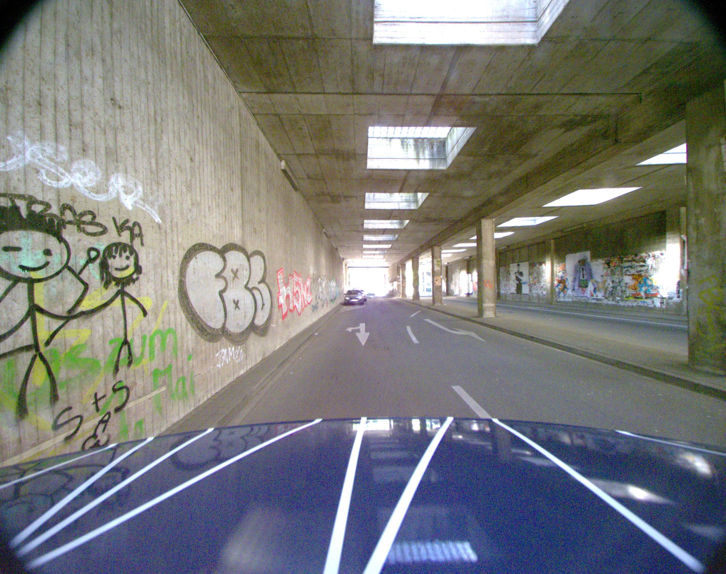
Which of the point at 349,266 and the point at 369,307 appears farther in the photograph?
the point at 349,266

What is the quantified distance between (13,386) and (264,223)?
4.71m

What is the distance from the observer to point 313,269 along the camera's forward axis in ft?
36.9

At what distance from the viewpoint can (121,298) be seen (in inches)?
89.2

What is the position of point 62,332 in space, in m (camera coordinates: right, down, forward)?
(-2.15, 0.30, 1.81)

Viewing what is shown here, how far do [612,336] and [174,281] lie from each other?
10675mm

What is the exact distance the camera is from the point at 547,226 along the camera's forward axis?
15.0 m

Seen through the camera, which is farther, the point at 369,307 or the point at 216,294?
the point at 369,307

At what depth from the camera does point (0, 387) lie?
4.89 feet

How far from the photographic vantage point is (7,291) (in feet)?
5.06

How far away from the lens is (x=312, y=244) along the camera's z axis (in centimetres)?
1112

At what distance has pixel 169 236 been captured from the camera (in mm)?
2848

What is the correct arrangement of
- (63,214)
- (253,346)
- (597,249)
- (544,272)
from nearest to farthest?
(63,214) → (253,346) → (597,249) → (544,272)

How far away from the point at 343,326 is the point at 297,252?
4030 mm

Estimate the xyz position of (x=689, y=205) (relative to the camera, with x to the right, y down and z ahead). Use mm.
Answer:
(4866, -1259, 3816)

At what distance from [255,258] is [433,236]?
45.4ft

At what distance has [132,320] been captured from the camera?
2372 mm

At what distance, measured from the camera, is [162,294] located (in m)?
2.74

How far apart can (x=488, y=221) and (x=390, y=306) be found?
1155 centimetres

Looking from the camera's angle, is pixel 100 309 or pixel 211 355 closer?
pixel 100 309

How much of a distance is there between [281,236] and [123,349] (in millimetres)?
5000

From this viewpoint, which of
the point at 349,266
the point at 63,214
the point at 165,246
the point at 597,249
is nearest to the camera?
the point at 63,214

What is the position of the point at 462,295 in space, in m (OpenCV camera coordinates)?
(13.20, 0.76, 34.20)
